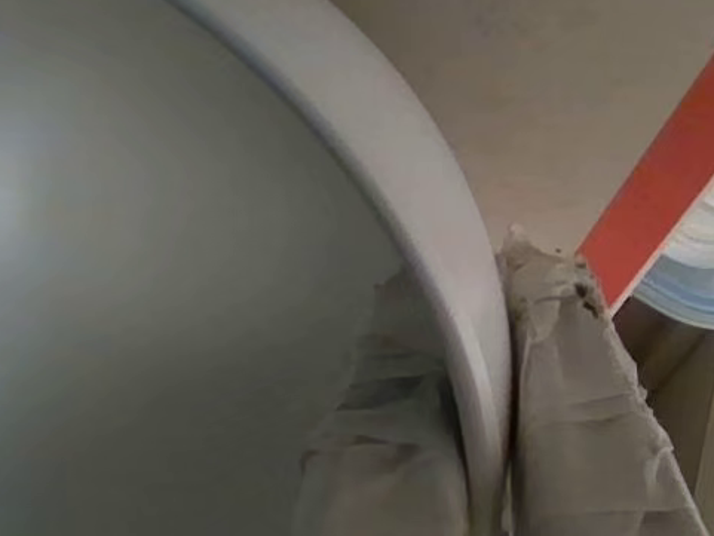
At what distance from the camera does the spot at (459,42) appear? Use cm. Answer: 13.1 cm
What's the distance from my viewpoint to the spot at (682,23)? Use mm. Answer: 123 mm
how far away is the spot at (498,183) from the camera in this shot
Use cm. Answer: 13.7 cm
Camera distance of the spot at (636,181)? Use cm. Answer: 13.3 cm
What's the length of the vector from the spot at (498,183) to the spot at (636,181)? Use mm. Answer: 19 mm
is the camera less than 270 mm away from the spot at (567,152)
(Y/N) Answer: Y
